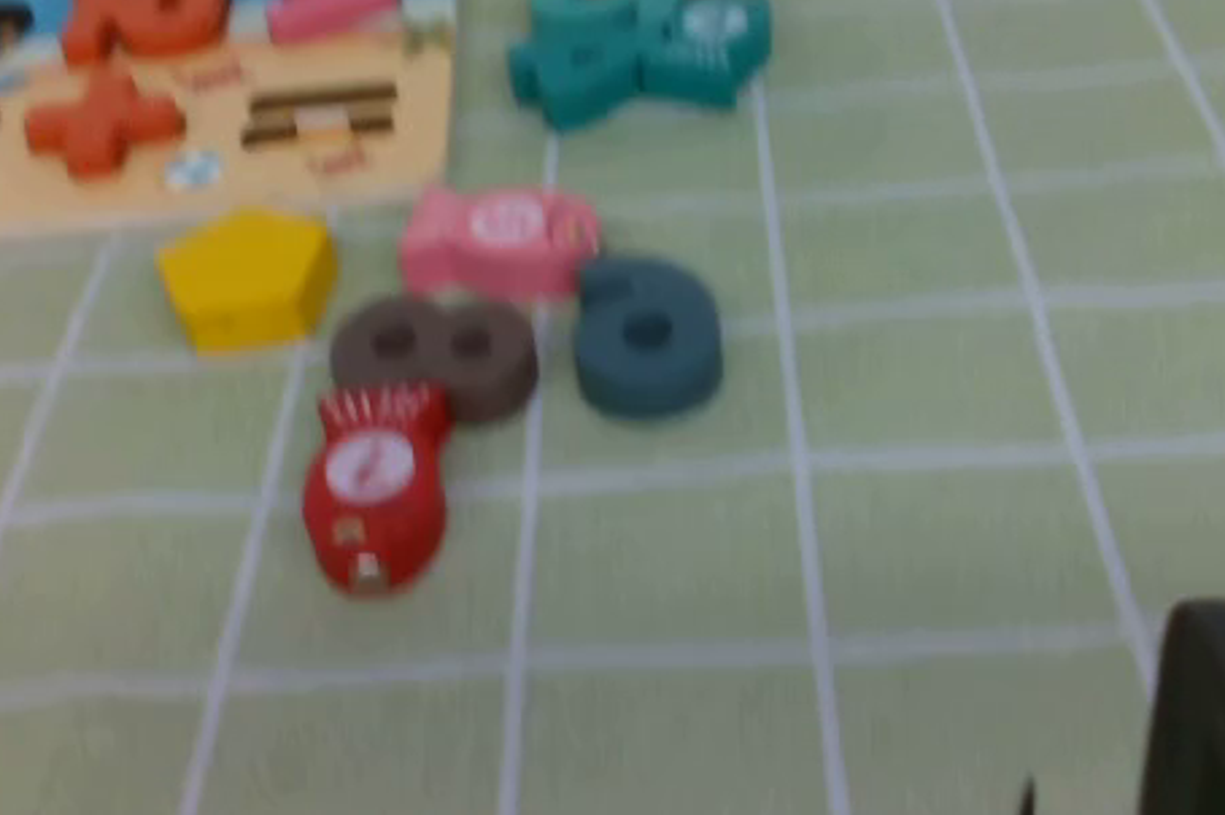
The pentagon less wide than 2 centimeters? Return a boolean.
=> False
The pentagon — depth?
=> Close to 32.4 centimeters.
